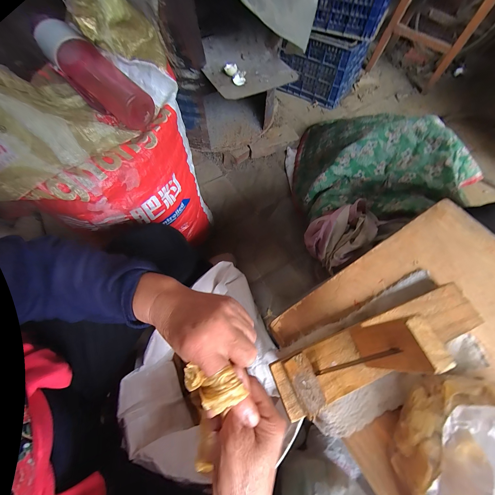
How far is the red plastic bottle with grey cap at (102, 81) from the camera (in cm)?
38.6
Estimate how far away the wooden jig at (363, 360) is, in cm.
22.5
